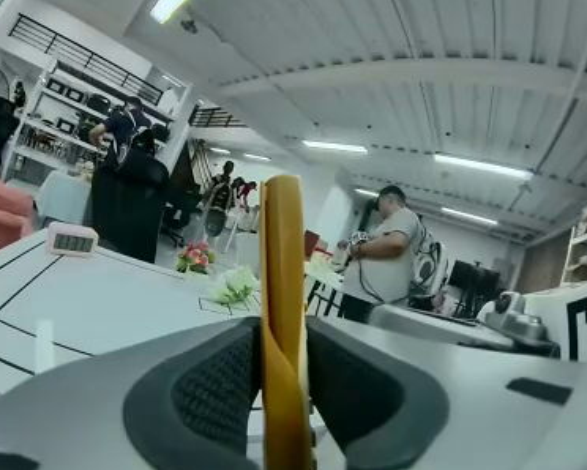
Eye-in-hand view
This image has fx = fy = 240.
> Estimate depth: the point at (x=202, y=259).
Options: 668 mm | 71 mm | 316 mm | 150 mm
668 mm
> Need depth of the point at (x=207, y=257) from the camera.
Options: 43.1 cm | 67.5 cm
67.5 cm
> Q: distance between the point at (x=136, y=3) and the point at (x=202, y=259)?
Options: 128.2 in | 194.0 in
128.2 in
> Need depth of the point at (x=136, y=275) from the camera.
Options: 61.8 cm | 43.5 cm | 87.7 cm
61.8 cm
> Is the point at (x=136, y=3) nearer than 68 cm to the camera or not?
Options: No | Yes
No
